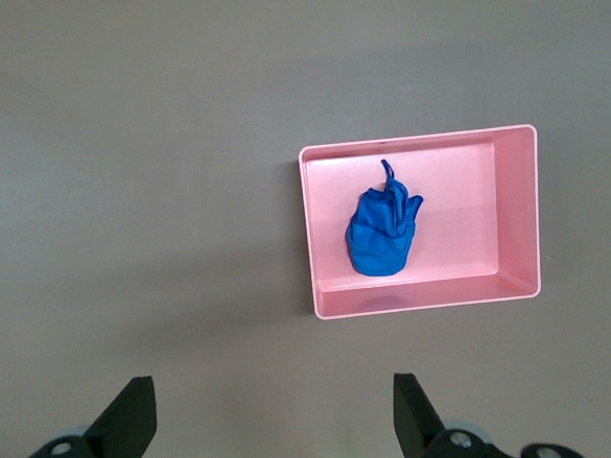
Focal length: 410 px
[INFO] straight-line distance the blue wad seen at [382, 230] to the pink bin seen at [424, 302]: 4.9 in
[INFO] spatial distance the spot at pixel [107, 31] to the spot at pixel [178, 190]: 10.2 in
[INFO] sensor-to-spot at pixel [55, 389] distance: 26.6 in
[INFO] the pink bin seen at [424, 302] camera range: 23.2 in
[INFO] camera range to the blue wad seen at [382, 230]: 24.6 in
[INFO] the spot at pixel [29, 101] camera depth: 24.2 in
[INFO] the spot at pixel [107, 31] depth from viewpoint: 23.8 in
